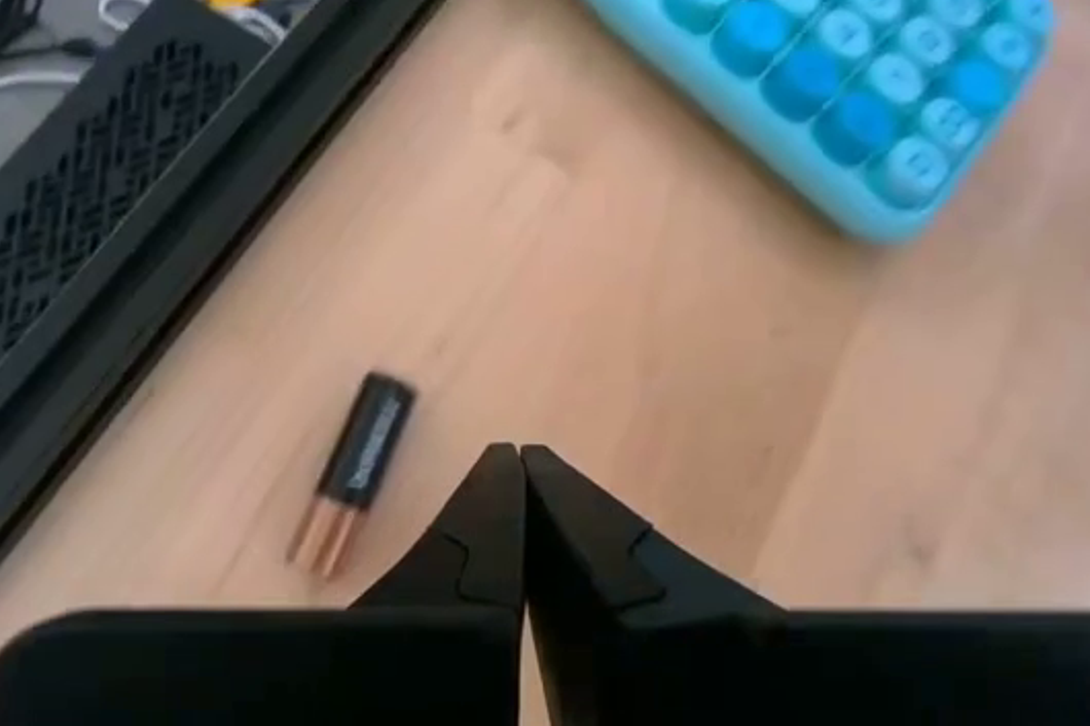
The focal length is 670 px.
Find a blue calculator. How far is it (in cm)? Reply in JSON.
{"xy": [860, 79], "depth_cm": 17.8}
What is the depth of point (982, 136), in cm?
18.0
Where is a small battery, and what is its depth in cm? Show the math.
Position in the image: (381, 410)
Endpoints: (310, 571), (396, 379)
Apparent size = √((396 - 310)² + (571 - 379)²) = 210 px
Physical size ≈ 4.8 cm
Depth = focal length · physical size / apparent size = 670 · 4.8 / 210 = 15.3 cm
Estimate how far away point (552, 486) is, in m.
0.09
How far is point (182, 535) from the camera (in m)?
0.15
